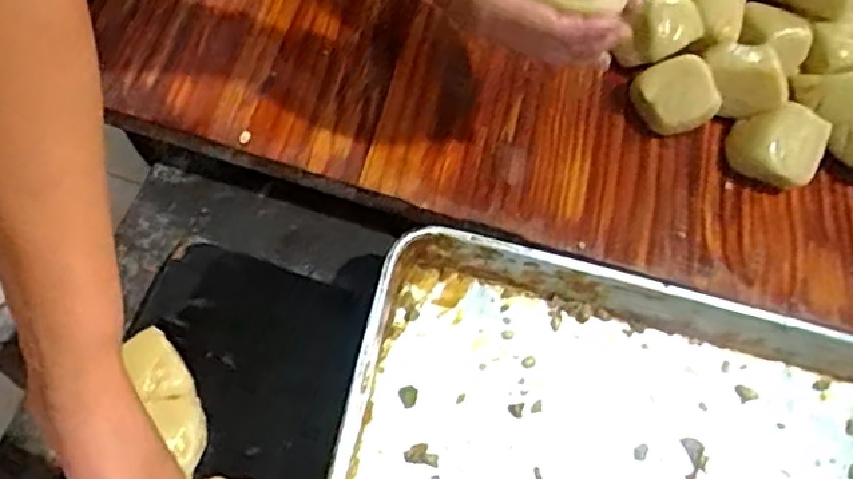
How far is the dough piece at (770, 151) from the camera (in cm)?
57.9
